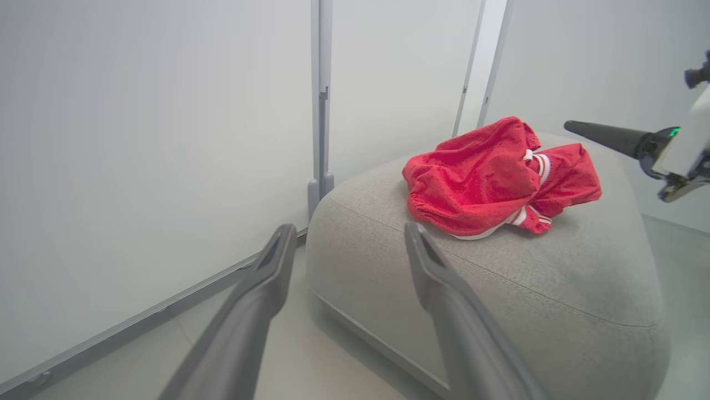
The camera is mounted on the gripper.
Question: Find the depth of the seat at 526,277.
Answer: 13.4 inches.

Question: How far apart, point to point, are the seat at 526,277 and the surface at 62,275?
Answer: 28.6 inches.

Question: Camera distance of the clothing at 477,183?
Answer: 15.6 inches.

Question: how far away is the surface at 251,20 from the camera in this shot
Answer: 21.4 inches.

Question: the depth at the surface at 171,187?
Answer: 21.1 inches.

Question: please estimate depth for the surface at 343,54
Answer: 30.4 inches.

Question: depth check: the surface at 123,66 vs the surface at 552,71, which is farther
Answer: The surface at 552,71.

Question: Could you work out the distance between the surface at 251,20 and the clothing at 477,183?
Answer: 21.6 inches.

